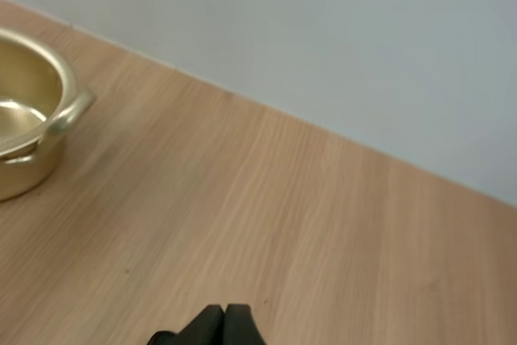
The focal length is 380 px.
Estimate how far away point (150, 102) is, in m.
0.416
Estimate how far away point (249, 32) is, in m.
0.405
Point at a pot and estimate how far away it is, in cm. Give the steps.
Location: (21, 97)
Opposite edges: (24, 35), (24, 191)
Size in pixels = 191 − 35 = 156 px
Real size ≈ 13.2 cm
Distance from the camera = focal length × real size / size in pixels = 380 × 13.2 / 156 = 32.2 cm
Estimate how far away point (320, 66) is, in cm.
41.2
